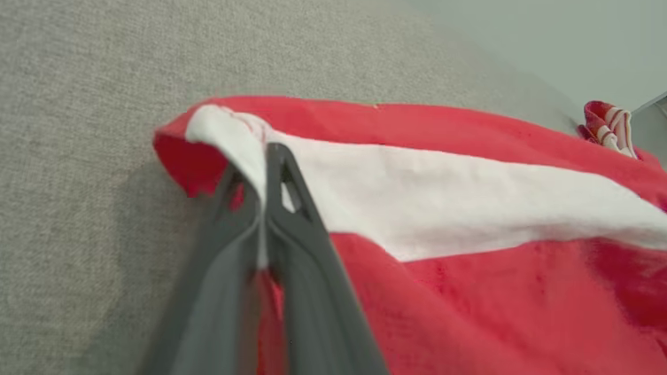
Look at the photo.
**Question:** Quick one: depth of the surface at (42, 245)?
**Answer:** about 104 mm

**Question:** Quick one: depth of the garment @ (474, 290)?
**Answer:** about 166 mm

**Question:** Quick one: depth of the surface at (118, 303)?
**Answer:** about 112 mm

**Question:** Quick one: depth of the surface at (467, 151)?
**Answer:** about 176 mm

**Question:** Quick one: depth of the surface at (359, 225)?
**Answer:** about 141 mm

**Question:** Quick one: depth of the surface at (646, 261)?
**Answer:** about 209 mm

